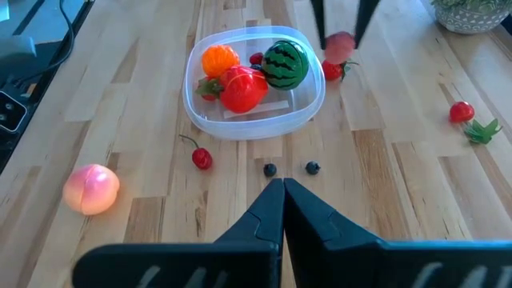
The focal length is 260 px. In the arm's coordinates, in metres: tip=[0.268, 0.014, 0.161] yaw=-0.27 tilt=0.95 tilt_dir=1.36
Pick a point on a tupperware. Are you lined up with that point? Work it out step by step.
Tupperware: at (255, 126)
Spot straight below the gripper: (285, 263)
Error right in the picture ≈ -0.026 m
Error up in the picture ≈ 0.143 m
Picture right, in the arm's axes = (cos(yaw), sin(yaw)) = (cos(-0.27), sin(-0.27)) = (0.964, -0.267)
Picture up, in the arm's axes = (-sin(yaw), cos(yaw)) = (0.267, 0.964)
Move = error right · picture right + error up · picture up = -0.026 · (0.964, -0.267) + 0.143 · (0.267, 0.964) = (0.013, 0.145) m
Goal = tip + move = (0.268, 0.014) + (0.013, 0.145) = (0.281, 0.159) m
Distance to move = √(0.013² + 0.145²) = 0.146 m
Lined up (within 0.02 m)? 0.146 ≥ 0.02, so no
